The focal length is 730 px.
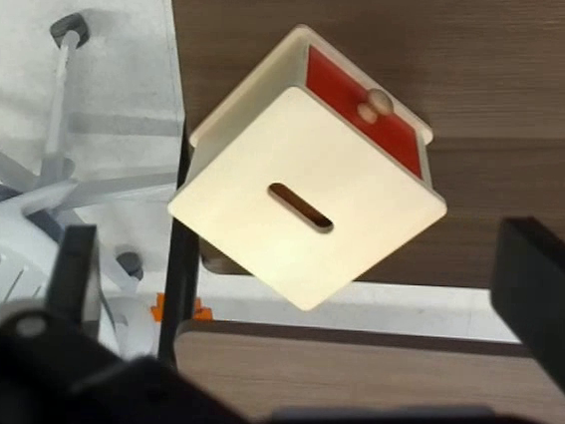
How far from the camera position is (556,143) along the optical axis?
2.111 feet

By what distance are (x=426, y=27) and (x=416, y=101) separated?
66 millimetres

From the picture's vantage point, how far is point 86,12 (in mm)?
1433

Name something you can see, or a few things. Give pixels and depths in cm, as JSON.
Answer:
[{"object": "wooden box", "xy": [307, 194], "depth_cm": 57.2}]

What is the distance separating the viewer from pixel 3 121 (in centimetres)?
162.3

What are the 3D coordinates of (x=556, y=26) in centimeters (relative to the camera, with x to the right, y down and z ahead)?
(20.6, -14.2, 58.5)

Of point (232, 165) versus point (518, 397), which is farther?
point (518, 397)

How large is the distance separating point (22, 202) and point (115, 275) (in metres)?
0.725

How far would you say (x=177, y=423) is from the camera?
3.45 inches

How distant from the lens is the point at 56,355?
0.104 m

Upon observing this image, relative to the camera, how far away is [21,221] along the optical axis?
3.502 ft

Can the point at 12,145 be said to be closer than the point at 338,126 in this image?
No

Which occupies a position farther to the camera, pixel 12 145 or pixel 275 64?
pixel 12 145

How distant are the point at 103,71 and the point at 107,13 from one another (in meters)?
0.134

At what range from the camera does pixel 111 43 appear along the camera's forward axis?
1.472 metres

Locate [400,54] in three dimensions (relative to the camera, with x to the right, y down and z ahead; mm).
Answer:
(94, -129, 611)

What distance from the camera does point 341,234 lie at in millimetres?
593

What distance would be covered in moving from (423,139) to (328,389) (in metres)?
0.256
